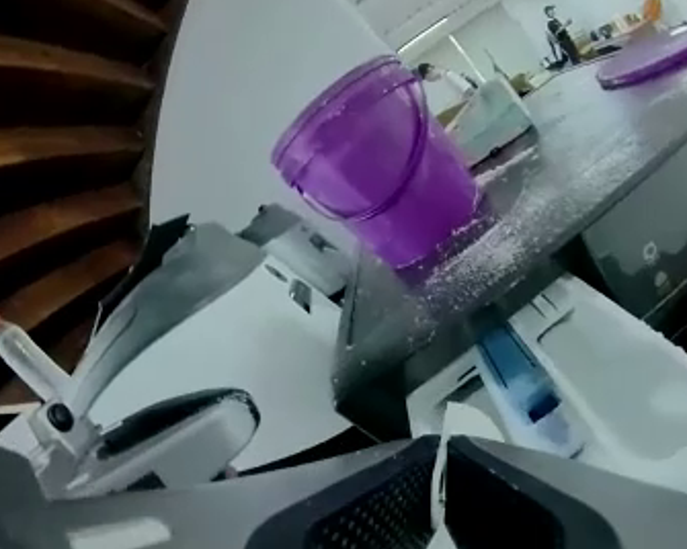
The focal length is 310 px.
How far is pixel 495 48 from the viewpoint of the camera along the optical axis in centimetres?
420.6

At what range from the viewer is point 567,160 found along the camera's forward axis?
0.666ft

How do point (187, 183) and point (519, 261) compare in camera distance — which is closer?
point (519, 261)

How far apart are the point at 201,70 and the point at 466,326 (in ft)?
5.659

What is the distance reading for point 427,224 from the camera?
0.893 feet

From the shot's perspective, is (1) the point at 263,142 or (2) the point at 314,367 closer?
(2) the point at 314,367

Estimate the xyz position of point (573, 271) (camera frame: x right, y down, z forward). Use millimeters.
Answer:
(148, -3, 166)

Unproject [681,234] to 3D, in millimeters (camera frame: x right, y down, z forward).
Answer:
(210, -30, 121)

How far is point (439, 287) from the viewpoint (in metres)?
0.213

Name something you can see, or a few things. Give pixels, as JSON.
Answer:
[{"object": "thin white scoop handle", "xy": [437, 478]}]

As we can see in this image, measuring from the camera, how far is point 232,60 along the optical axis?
134.8cm

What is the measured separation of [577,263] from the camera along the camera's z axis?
156 mm

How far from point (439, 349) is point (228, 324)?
1.076 ft

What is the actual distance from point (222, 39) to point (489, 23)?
5.112 metres

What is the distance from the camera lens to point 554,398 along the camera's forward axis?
0.470ft

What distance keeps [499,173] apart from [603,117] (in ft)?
0.409

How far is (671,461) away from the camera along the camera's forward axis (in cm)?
6.3

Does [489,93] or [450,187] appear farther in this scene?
[489,93]
